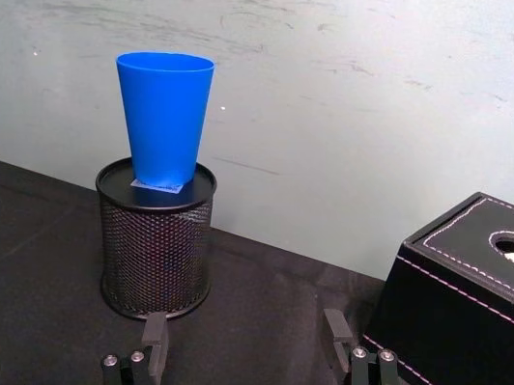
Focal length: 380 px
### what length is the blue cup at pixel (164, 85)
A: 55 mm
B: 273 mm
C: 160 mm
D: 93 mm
D

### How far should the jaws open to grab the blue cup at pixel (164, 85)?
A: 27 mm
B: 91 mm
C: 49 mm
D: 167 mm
C

